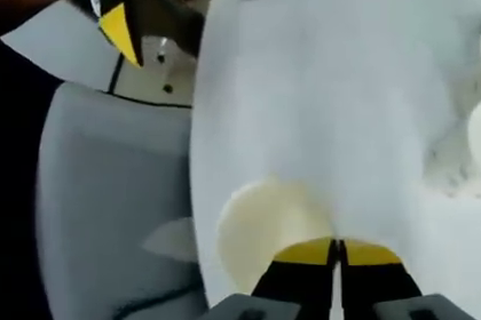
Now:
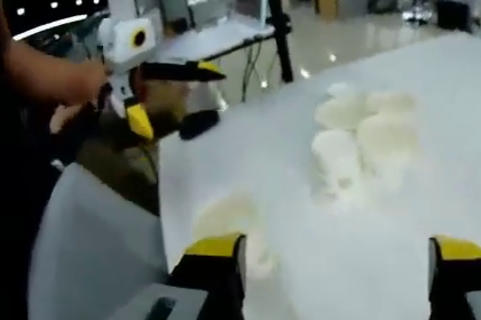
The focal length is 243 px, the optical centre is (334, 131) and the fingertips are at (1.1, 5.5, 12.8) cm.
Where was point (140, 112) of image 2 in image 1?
[119, 18]
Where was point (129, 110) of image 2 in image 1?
[105, 17]
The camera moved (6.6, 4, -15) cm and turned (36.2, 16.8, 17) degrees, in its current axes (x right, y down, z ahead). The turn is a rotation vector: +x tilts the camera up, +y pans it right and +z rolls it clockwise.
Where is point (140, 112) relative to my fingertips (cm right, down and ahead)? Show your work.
In image 1: (119, 18)
Lens distortion: large, but it mostly cancels out here
Corrected for the turn = (119, 18) rotated by (-36.2, -16.8, -17) degrees = (-66, 276)
Disparity in x = -66 − 140 = -206 px
Pixels from centre = -66 − 334 = -400 px
Depth = (focal length × move right − pixels from centre × move ahead) / disparity = (243 × 6.6 − (-400) × (-15)) / (-206) = (1603.8 − 6000) / (-206) = -4396.2 / (-206) = 21.3 cm
Right of the camera ≈ -22.4 cm
Down from the camera ≈ -2.2 cm
Offset = (right, down, depth) − fingertips = (-22.4, -2.2, 21.3) − (1.1, 5.5, 12.8) = (-23.5, -7.7, 8.5) cm
Would the fingertips close on that exact spot? no
